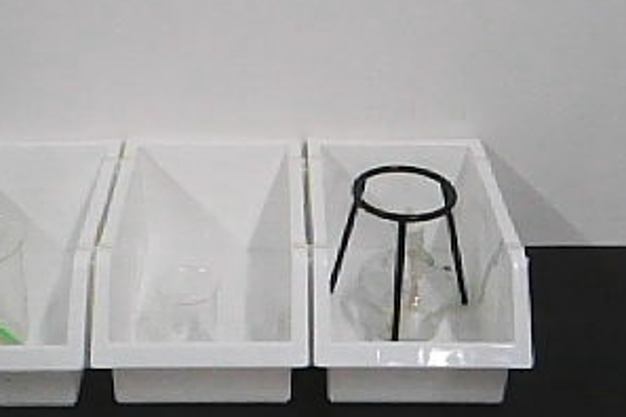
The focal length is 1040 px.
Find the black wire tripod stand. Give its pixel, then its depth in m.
(359, 207), 0.919 m
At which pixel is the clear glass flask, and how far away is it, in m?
(405, 291), 0.841 m
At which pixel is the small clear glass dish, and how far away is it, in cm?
(186, 295), 87.9 cm
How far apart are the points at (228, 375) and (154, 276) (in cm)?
18.8
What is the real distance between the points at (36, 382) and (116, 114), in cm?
25.0
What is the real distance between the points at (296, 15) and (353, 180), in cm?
15.5
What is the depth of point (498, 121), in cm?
90.8
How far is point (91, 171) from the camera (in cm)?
90.8
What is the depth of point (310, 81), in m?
0.895
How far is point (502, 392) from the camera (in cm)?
76.4
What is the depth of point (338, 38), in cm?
87.9
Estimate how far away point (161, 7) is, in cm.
86.7
